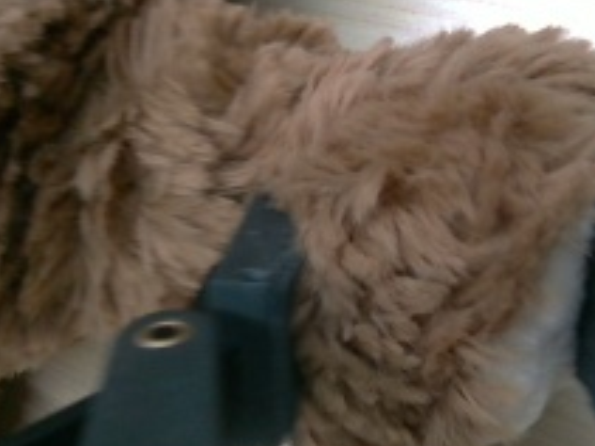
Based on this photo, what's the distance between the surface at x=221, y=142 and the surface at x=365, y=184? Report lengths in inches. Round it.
1 in

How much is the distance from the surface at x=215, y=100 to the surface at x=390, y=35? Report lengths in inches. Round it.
3 in

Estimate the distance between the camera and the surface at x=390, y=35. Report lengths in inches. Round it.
6 in

